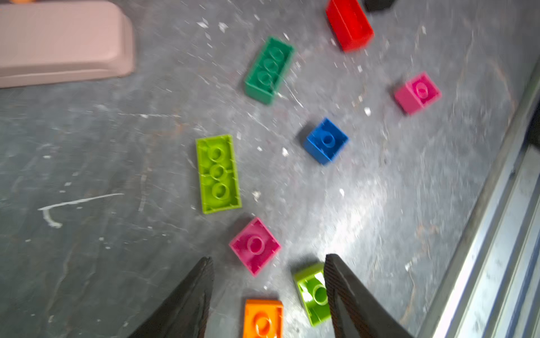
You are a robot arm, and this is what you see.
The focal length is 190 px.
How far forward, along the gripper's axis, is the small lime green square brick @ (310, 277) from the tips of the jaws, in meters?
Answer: 0.036 meters ahead.
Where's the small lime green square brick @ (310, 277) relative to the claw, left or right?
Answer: From what I can see, right.
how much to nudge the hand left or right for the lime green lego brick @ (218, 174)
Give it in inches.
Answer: I'd say 1.8 inches to the left.
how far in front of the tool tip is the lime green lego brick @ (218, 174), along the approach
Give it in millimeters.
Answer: About 87 millimeters, forward only.
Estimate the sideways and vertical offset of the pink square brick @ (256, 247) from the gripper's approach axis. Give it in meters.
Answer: The alignment correction needed for the pink square brick @ (256, 247) in the gripper frame is 0.011 meters to the left and 0.044 meters down.
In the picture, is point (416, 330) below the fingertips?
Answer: Yes.
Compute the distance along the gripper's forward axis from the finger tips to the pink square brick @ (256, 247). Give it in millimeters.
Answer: About 49 millimeters.
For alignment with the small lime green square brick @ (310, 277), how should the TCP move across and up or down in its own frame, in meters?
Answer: It's 0.034 meters to the right and 0.062 meters down in the gripper's frame.
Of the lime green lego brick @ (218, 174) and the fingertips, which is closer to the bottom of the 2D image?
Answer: The fingertips are closer to the bottom edge than the lime green lego brick @ (218, 174).
